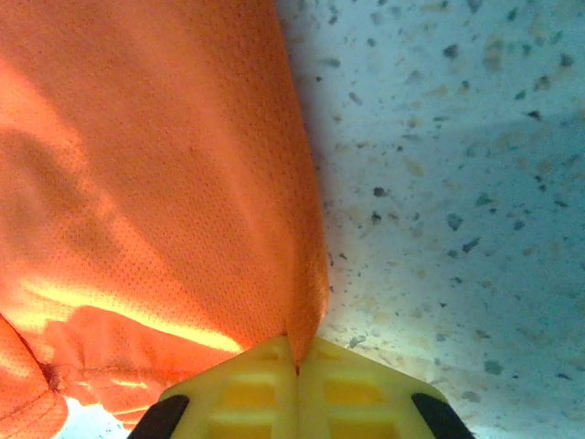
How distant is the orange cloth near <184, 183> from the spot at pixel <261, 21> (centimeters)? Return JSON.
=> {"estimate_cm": 3.9}
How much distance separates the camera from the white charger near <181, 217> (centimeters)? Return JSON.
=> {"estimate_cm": null}
